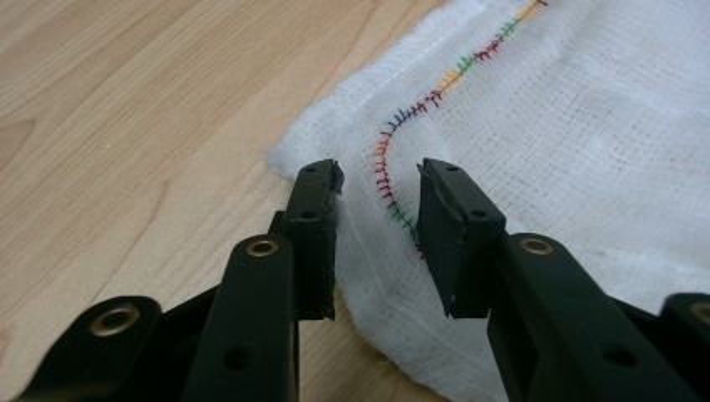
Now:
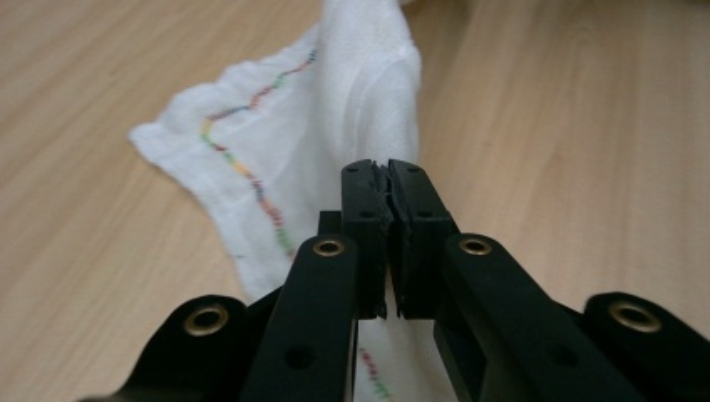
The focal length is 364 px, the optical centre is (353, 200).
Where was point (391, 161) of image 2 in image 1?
moved
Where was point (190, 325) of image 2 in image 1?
on the gripper
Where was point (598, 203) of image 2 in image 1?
out of view
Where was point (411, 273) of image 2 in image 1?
on the gripper
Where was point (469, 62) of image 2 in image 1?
out of view
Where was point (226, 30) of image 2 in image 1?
out of view
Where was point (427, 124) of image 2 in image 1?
out of view
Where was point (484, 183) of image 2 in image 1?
out of view
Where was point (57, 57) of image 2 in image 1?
out of view
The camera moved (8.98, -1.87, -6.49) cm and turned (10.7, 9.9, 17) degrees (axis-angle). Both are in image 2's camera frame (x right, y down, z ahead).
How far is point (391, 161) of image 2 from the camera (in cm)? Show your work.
Same point in image 1: it moved, so can't triangulate
Estimated depth ≈ 11.3 cm
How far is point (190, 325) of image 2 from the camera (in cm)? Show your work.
Same point in image 1: it moves with the camera, so can't triangulate
Estimated depth ≈ 5.9 cm
